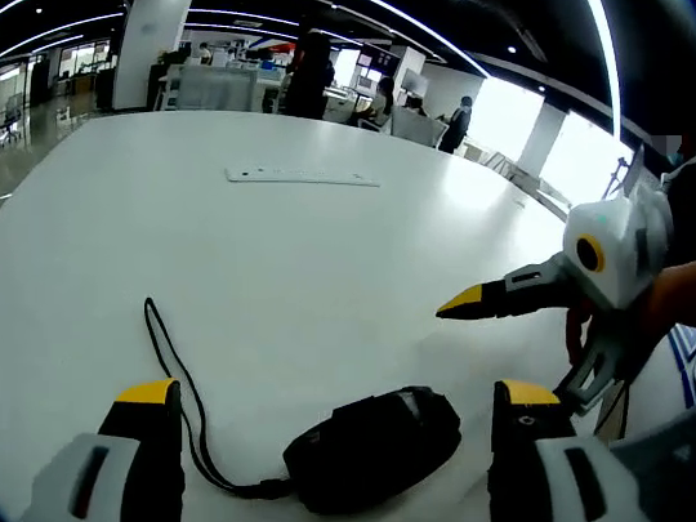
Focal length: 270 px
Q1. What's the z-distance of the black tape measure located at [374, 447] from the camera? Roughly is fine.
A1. 0.08 metres, roughly.

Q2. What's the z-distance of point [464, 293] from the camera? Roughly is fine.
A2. 0.23 metres, roughly.

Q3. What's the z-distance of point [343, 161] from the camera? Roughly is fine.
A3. 0.61 metres, roughly.

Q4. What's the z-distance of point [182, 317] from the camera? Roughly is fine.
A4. 0.18 metres, roughly.

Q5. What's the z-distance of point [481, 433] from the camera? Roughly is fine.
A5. 0.17 metres, roughly.

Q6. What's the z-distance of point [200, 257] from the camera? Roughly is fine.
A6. 0.24 metres, roughly.

